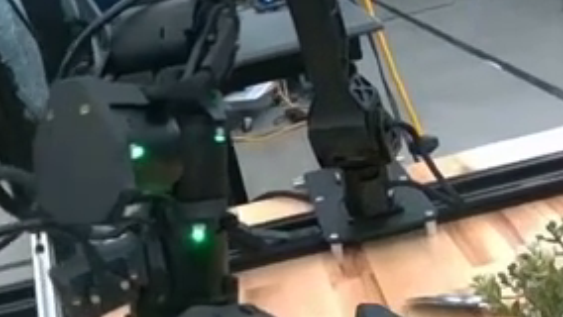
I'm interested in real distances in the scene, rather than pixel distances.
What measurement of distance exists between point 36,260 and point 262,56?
0.60m

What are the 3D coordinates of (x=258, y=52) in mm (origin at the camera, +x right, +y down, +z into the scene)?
(-44, -185, 1166)

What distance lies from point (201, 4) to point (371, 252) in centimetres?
40.6

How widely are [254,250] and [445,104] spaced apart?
3.15 metres

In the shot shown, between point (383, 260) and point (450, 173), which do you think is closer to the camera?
point (383, 260)

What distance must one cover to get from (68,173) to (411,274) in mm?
423

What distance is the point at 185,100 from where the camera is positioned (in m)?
0.37

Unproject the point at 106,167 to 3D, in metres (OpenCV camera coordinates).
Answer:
(-0.090, 0.005, 0.325)

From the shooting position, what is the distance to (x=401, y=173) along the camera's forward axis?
2.615 feet

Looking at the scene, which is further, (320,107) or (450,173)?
(450,173)

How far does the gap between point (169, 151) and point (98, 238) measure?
67 millimetres

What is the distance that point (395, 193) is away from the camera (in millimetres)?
771

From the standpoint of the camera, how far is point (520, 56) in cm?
423.3

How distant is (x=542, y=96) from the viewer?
3.50 metres

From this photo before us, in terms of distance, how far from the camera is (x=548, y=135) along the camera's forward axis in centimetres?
90.1

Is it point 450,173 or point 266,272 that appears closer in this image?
point 266,272

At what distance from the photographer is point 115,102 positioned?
33.5cm

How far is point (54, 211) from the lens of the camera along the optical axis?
1.101 ft

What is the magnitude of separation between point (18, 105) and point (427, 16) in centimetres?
541.7

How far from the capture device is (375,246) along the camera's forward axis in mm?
725

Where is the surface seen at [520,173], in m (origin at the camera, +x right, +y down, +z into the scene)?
(0.280, 0.020, 0.786)
